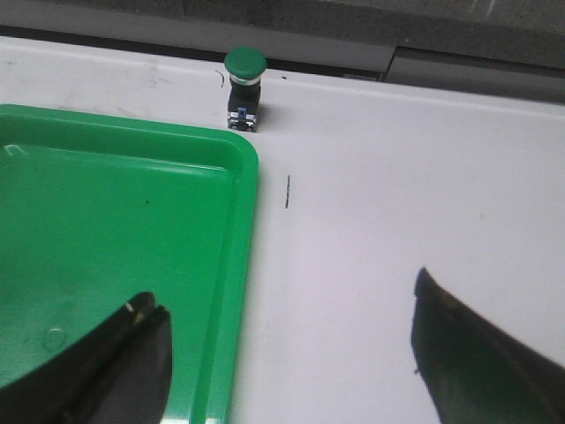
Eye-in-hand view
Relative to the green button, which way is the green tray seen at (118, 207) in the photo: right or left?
Left
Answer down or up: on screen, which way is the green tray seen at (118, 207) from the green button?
Down
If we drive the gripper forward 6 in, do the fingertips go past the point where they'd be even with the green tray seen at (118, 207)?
No
